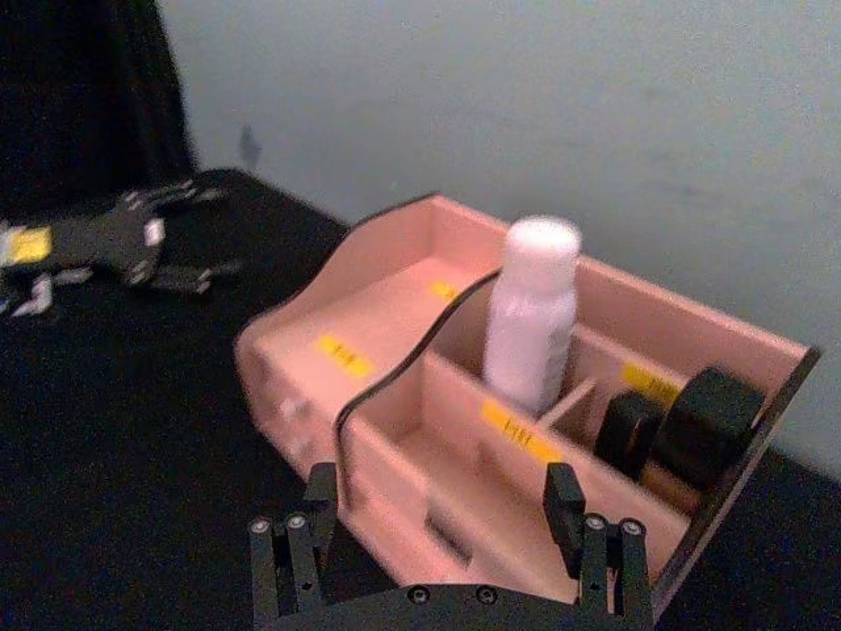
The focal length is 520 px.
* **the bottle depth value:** 0.25 m.
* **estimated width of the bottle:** 0.04 m.
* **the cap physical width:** 0.03 m.
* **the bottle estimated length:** 0.10 m.
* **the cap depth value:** 0.24 m.
